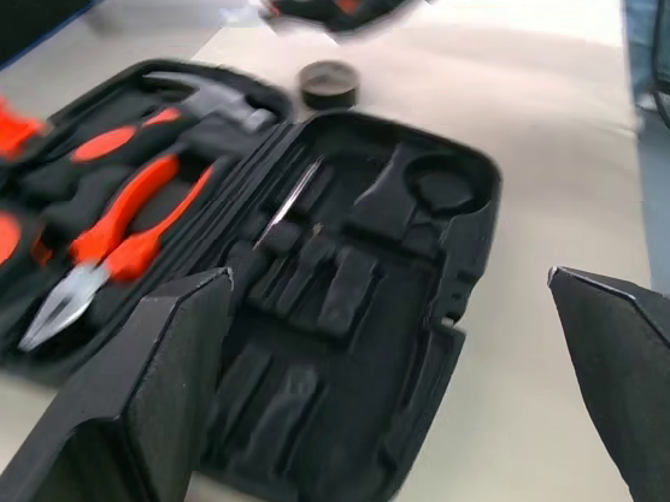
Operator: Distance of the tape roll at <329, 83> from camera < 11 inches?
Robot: No.
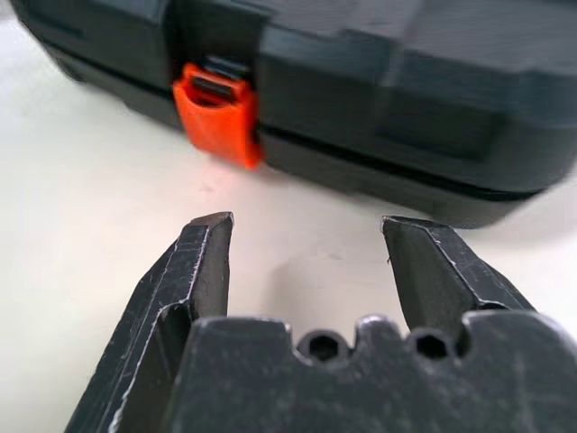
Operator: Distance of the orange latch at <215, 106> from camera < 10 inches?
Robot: Yes.
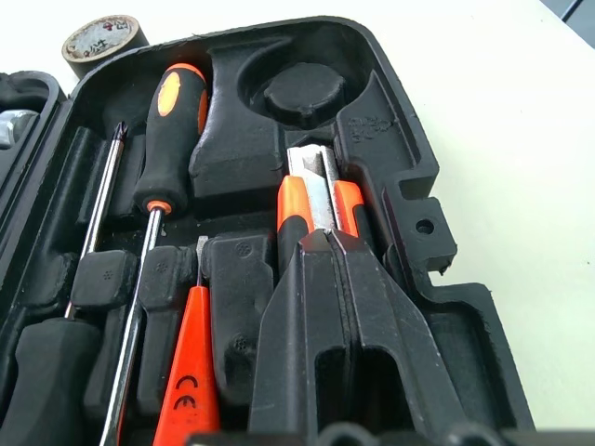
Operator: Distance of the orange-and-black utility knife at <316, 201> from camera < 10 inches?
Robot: Yes.
